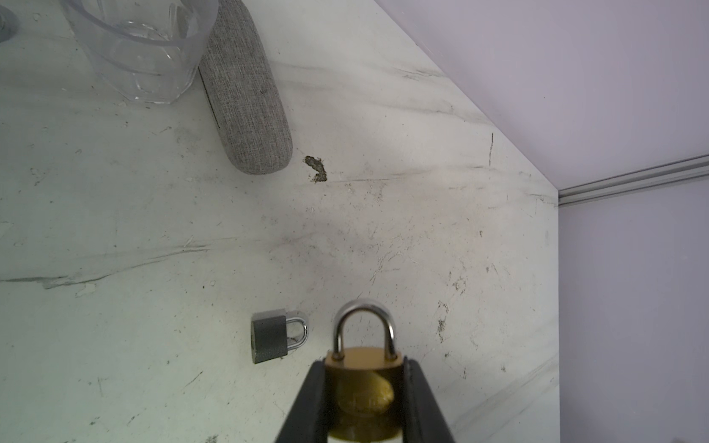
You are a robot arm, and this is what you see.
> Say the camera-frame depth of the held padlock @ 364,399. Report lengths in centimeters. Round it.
8 centimeters from the camera.
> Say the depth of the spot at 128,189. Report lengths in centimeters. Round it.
22 centimeters from the camera.
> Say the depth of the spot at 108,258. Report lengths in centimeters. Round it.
21 centimeters from the camera.
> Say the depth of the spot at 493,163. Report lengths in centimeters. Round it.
52 centimeters from the camera.
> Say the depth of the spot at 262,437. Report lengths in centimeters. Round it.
25 centimeters from the camera.
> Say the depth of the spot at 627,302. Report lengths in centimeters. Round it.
54 centimeters from the camera.
